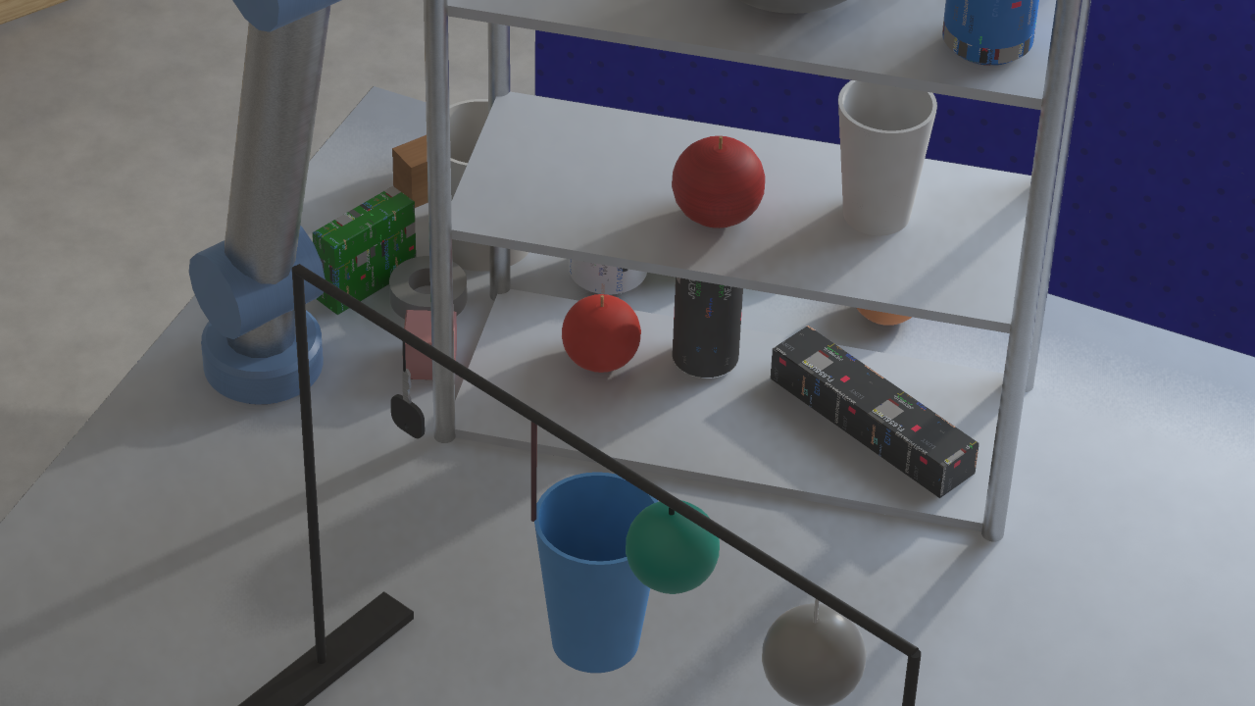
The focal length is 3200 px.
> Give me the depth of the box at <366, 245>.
2.56 meters
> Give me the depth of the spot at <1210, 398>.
2.54 meters
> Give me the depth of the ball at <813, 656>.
1.85 meters
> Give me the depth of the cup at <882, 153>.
2.28 meters
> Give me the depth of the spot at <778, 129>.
3.12 meters
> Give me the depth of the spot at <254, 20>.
2.20 meters
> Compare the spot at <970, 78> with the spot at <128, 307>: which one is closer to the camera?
the spot at <970, 78>
